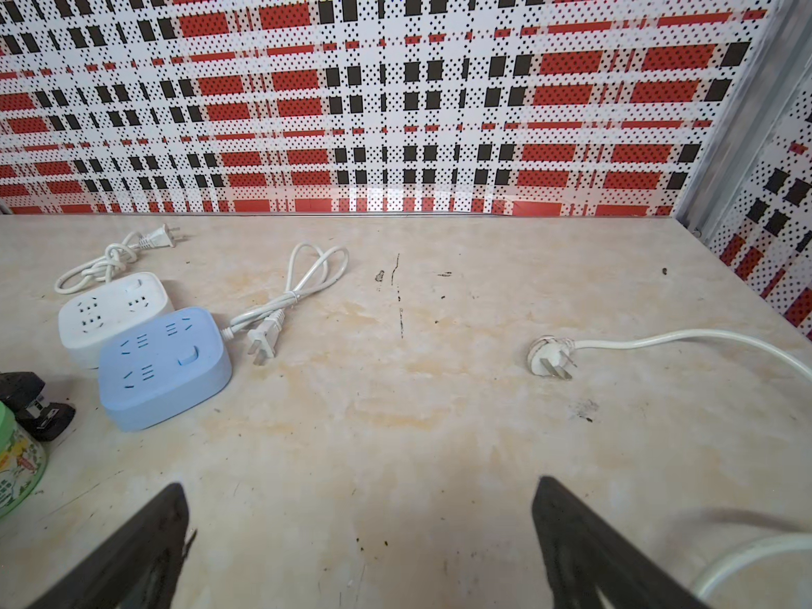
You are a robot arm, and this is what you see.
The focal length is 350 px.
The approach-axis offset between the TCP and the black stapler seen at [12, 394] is 6 inches.
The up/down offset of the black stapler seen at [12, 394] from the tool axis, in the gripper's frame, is 3 inches down.
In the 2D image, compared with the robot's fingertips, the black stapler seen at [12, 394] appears higher.
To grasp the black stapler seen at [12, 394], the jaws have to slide left.
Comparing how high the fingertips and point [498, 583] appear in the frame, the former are higher.
